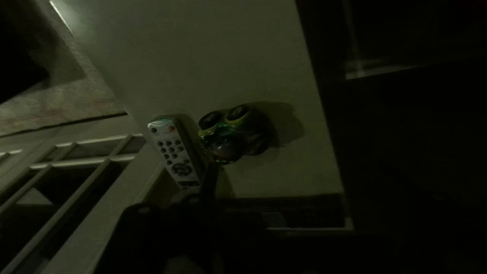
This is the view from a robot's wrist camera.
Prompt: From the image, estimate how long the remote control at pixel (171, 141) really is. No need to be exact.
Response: 11 centimetres.

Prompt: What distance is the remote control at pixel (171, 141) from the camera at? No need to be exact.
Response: 37 centimetres.

